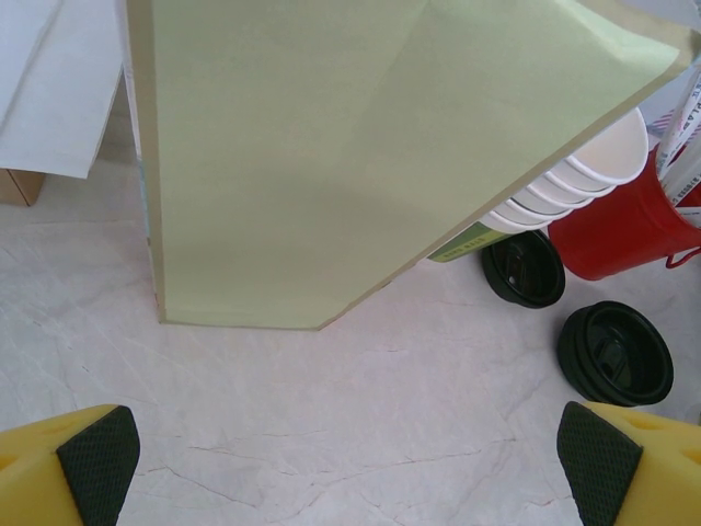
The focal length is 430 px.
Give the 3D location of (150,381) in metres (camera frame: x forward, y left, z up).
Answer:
(0.265, 0.120, -0.073)

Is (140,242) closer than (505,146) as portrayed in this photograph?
No

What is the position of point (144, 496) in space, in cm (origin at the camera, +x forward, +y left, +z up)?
(24.4, 11.5, -13.3)

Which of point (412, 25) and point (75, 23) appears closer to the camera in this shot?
point (412, 25)

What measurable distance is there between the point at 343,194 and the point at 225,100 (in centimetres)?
4.9

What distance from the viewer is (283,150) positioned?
0.11 m

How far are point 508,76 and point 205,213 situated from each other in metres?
0.10

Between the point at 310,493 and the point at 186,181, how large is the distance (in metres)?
0.23

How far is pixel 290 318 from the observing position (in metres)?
0.28

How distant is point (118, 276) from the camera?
10.98 inches

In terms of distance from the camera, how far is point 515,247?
408 millimetres

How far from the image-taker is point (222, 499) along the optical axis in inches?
10.17

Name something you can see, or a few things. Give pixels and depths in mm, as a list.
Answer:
- pale green paper bag (329, 153): 115 mm

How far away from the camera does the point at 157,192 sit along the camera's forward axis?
0.13m

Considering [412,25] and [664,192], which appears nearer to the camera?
[412,25]

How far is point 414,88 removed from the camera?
95mm

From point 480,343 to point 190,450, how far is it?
0.24 meters

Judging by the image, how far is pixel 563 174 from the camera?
0.23m
